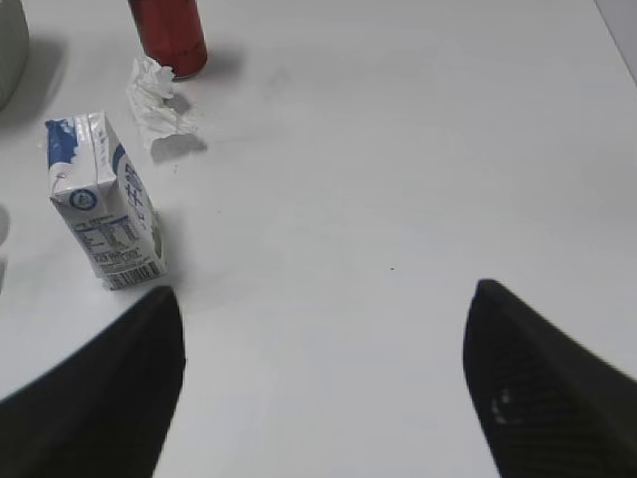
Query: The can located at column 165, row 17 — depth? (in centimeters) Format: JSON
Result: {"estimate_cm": 45.5}
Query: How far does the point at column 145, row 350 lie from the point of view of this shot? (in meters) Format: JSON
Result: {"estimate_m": 0.099}
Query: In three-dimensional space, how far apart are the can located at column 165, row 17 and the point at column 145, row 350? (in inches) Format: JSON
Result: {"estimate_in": 16.6}
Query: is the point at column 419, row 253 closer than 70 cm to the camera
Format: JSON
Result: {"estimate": true}
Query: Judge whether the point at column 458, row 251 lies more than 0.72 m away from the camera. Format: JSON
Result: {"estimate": false}
